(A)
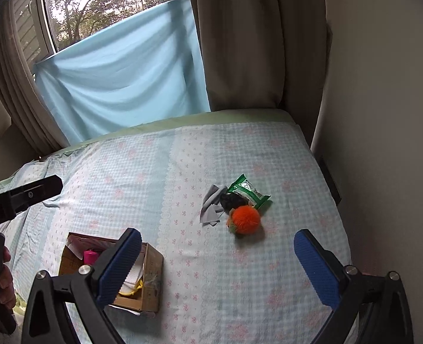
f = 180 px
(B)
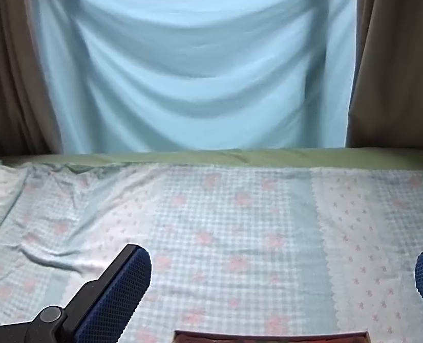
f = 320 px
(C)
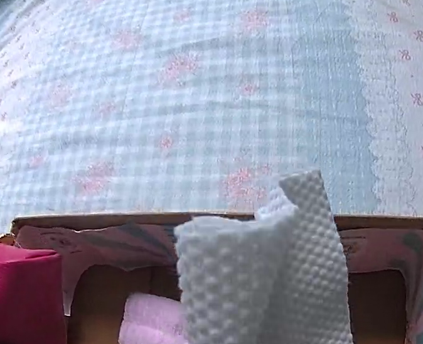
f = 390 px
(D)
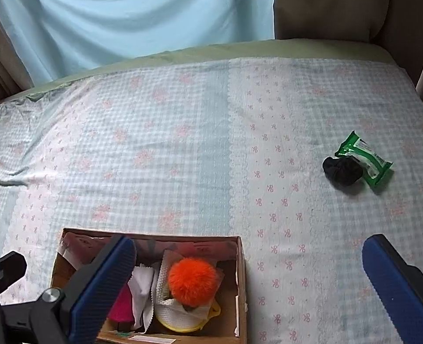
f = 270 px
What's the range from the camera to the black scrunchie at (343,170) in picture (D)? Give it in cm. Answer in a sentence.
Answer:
That's 45.4 centimetres.
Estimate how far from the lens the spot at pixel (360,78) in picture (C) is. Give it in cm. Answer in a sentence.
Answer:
The camera is 37.1 centimetres from the spot at pixel (360,78) in picture (C).
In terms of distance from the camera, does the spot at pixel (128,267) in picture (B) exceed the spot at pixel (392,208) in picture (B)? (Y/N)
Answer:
N.
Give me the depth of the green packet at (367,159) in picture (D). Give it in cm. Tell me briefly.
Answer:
Roughly 44.8 centimetres.
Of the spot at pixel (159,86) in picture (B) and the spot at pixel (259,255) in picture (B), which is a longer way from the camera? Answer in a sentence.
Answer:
My answer is the spot at pixel (159,86) in picture (B).
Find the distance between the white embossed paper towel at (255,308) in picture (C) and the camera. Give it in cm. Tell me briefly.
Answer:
Depth: 9.6 centimetres.
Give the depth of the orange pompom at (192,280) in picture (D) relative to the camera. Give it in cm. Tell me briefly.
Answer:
Close to 35.0 centimetres.
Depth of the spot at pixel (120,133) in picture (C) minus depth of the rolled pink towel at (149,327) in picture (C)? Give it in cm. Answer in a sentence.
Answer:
It's 15.5 centimetres farther away.
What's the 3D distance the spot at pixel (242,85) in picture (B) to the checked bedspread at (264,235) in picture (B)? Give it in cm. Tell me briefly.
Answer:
Estimated: 61.5 centimetres.
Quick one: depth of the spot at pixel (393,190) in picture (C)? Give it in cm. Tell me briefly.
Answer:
Approximately 31.3 centimetres.
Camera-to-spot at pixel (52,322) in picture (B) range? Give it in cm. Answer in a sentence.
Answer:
I'd say 7.6 centimetres.
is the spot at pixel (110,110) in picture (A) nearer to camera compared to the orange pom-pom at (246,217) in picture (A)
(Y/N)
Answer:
N.
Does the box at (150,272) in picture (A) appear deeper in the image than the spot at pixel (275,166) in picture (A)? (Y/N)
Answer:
N.
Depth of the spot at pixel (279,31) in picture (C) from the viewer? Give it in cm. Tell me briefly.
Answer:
Close to 42.5 centimetres.
